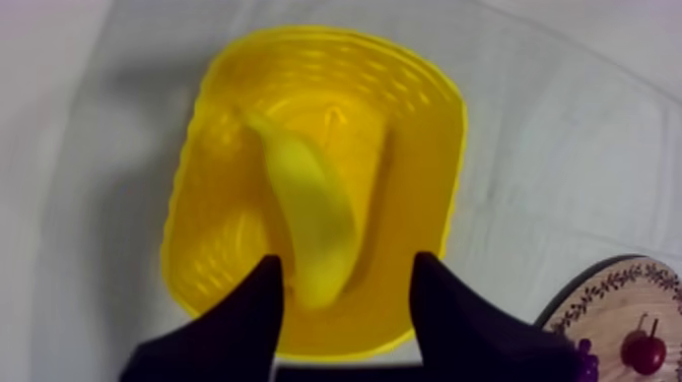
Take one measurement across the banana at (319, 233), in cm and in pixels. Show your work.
Real span: about 16.3 cm
Edges: (291, 132), (337, 296)
Apparent span = sqrt((337 - 291)^2 + (296 - 132)^2) = 170 px
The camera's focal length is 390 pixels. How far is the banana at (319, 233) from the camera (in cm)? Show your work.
Depth = focal length * real span / apparent span = 390 * 16.3 / 170 = 37.4 cm
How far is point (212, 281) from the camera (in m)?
0.310
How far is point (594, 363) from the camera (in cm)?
32.3
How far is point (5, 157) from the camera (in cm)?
36.3
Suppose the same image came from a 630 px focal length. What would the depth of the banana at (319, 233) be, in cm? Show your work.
Depth = focal length * real span / apparent span = 630 * 16.3 / 170 = 60.4 cm
